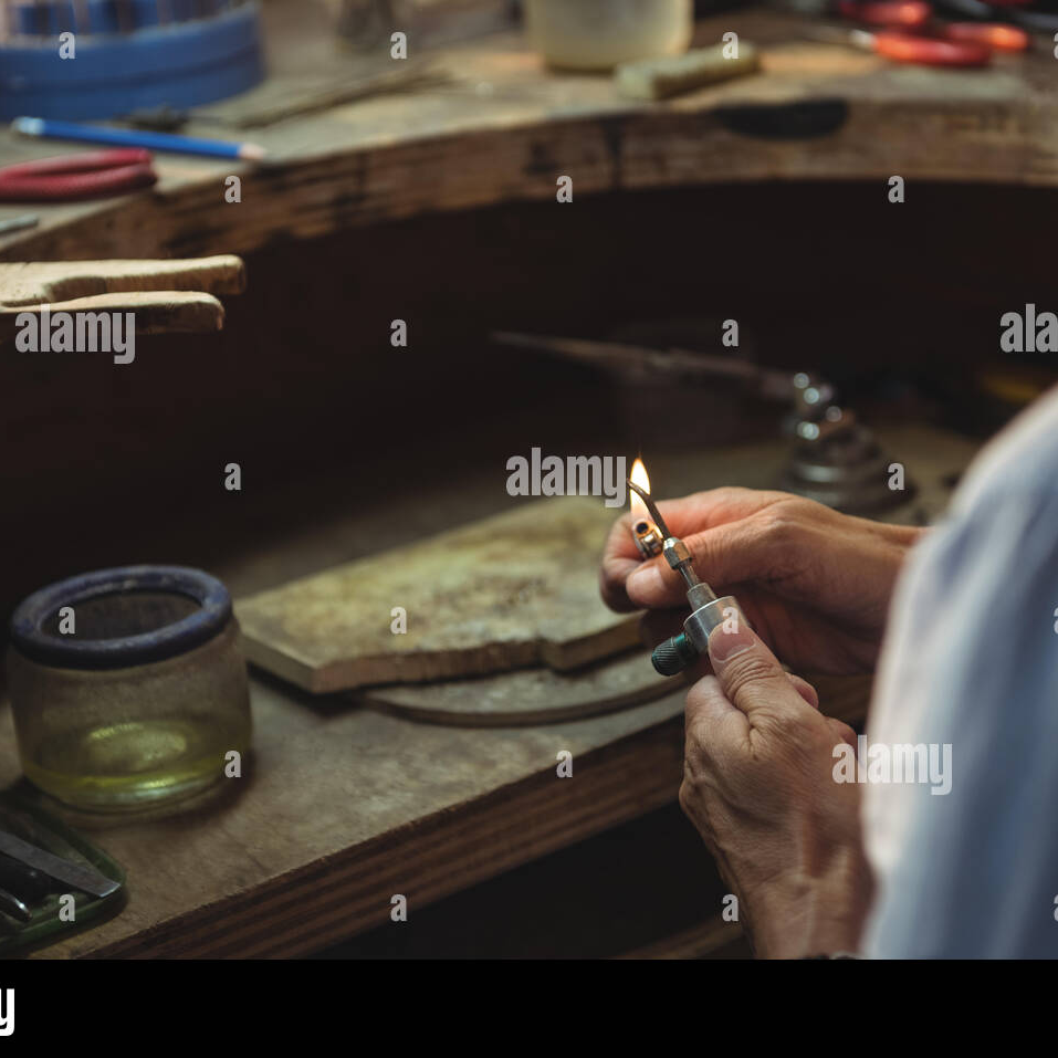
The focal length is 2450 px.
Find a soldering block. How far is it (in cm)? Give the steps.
Position in the image: (684, 72)
Edge pixels: (617, 85), (758, 56)
Size in pixels = sqrt((758 - 617)^2 + (85 - 56)^2) = 144 px
True size: about 8.6 cm
Distance from the camera = focal length * true size / size in pixels = 2450 * 8.6 / 144 = 146.3 cm
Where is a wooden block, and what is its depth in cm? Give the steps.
Position in the image: (449, 606)
Edge pixels: (248, 646), (595, 577)
Size in pixels = sqrt((595 - 248)^2 + (646 - 577)^2) = 354 px
True size: about 18.8 cm
Distance from the camera = focal length * true size / size in pixels = 2450 * 18.8 / 354 = 130.1 cm
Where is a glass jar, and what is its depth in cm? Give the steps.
Position in the image: (128, 688)
Edge pixels: (44, 791), (215, 578)
Size in pixels = sqrt((215 - 44)^2 + (791 - 578)^2) = 273 px
True size: about 13.0 cm
Distance from the camera = focal length * true size / size in pixels = 2450 * 13.0 / 273 = 116.7 cm
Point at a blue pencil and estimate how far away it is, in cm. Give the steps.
Position in the image: (134, 138)
Edge pixels: (13, 124), (265, 153)
Size in pixels = sqrt((265 - 13)^2 + (153 - 124)^2) = 254 px
True size: about 14.2 cm
Distance from the camera = focal length * true size / size in pixels = 2450 * 14.2 / 254 = 137.0 cm
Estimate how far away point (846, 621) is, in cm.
119.7
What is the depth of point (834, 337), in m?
1.766
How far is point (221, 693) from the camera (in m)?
1.184
